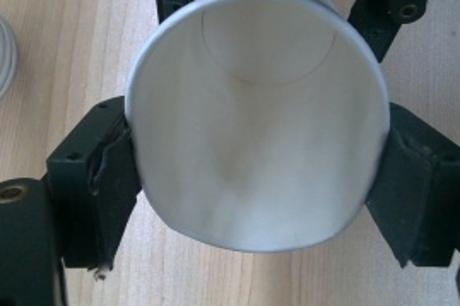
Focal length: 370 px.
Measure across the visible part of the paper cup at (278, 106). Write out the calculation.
Physical size: about 6.3 cm
Opposite edges: (150, 200), (365, 44)
Size in the image = sqrt((365 - 150)^2 + (200 - 44)^2) = 266 px
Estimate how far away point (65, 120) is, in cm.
21.1
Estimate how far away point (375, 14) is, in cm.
10.5
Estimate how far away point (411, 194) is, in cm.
8.0
